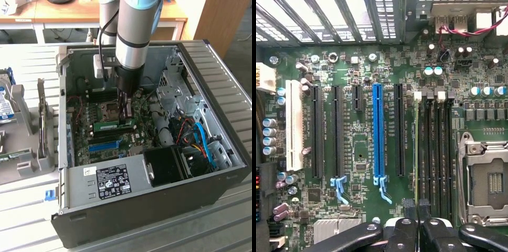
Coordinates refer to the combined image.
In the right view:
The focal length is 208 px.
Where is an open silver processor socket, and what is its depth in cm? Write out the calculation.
Position in the image: (495, 181)
Edge pixels: (498, 141), (499, 226)
Size in the image = √((499 - 498)² + (226 - 141)²) = 85 px
True size ≈ 8.4 cm
Depth = focal length × true size / size in the image = 208 × 8.4 / 85 = 20.6 cm
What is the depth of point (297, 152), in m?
0.197
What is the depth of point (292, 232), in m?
0.205
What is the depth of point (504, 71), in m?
0.212
